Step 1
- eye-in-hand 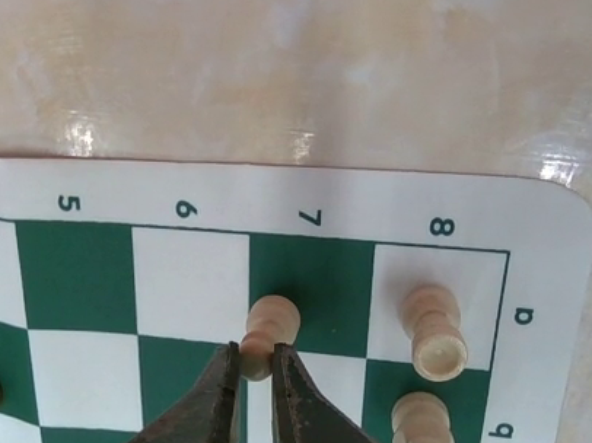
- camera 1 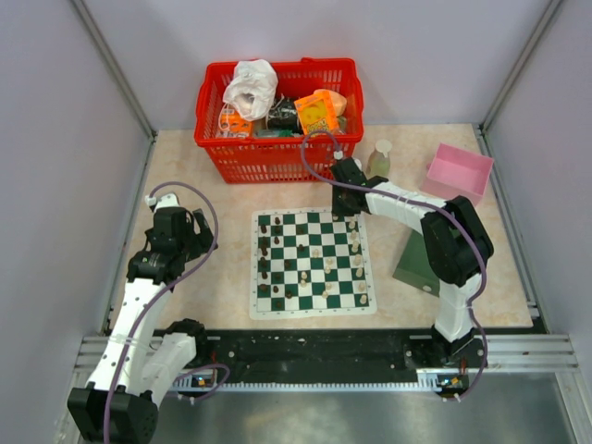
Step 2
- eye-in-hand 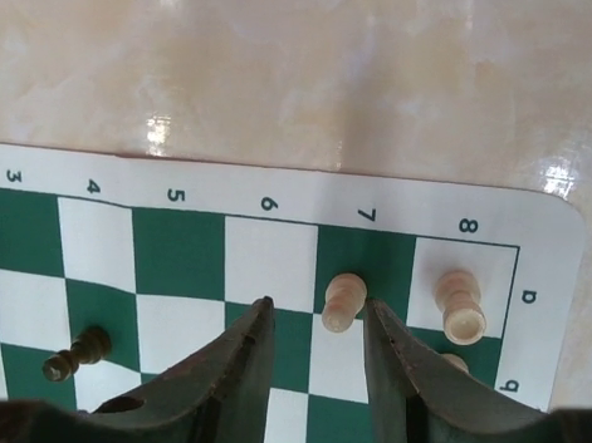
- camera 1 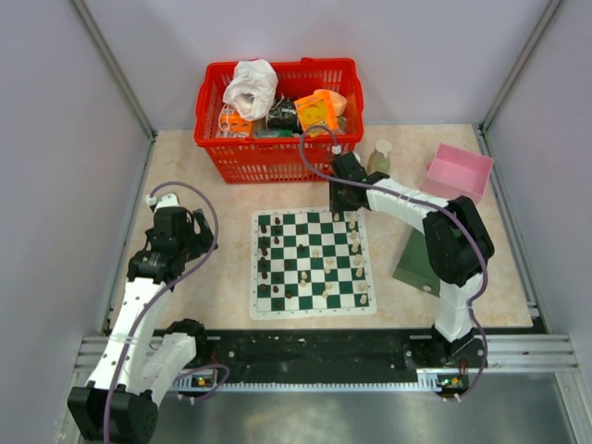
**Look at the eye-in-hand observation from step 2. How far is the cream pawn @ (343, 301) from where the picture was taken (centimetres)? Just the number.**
17.2

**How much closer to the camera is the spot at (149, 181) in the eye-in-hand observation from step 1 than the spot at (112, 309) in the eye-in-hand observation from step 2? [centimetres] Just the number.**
4.5

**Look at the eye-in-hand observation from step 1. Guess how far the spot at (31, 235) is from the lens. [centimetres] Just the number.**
18.0

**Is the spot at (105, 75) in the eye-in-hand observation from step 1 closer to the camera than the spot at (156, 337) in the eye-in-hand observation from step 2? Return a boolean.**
true

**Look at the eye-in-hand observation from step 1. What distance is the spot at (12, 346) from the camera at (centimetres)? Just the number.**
18.9

